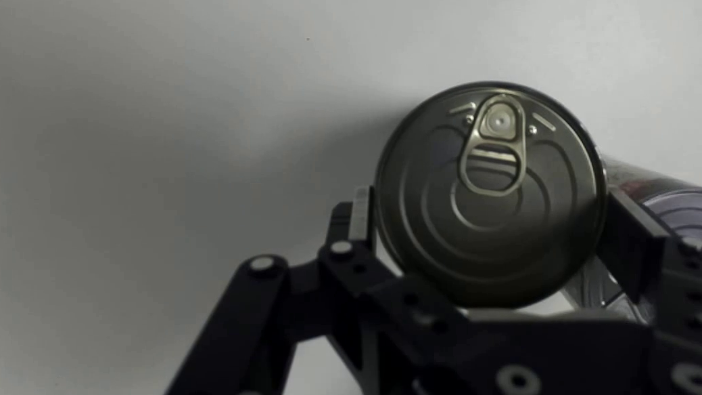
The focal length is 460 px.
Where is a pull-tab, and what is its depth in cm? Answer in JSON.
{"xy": [496, 139], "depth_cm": 14.6}
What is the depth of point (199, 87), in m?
0.262
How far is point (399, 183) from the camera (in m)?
0.149
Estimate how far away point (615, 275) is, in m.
0.145
